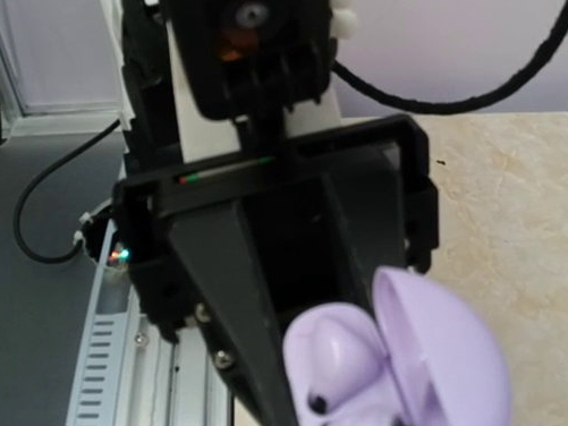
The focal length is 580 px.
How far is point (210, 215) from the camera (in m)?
0.147
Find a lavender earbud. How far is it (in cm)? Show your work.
Position in the image: (346, 360)
Opposite edges: (312, 365), (382, 368)
Span in the image = sqrt((382 - 312)^2 + (368 - 365)^2) = 70 px
True span: about 1.3 cm
Depth = focal length * true span / span in the image = 580 * 1.3 / 70 = 10.8 cm
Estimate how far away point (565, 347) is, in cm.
47.8
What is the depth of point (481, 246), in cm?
56.2
